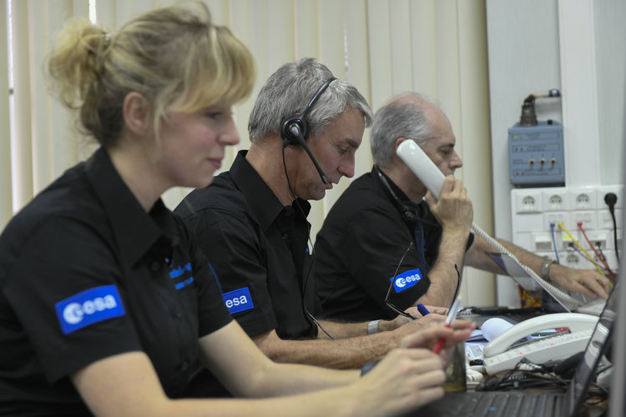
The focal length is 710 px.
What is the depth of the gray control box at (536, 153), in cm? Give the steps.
Edges: (538, 121), (538, 186)
True size parallel to the image plane ≈ 24.7 cm
Size in pixels = 186 - 121 = 65 px
Distance from the camera = focal length · true size / size in pixels = 710 · 24.7 / 65 = 269.8 cm
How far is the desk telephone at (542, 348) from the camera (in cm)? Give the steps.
Edges: (483, 351), (594, 328)
True size parallel to the image plane ≈ 23.5 cm
Size in pixels = √((594 - 483)² + (351 - 328)²) = 113 px
Distance from the camera = focal length · true size / size in pixels = 710 · 23.5 / 113 = 147.7 cm
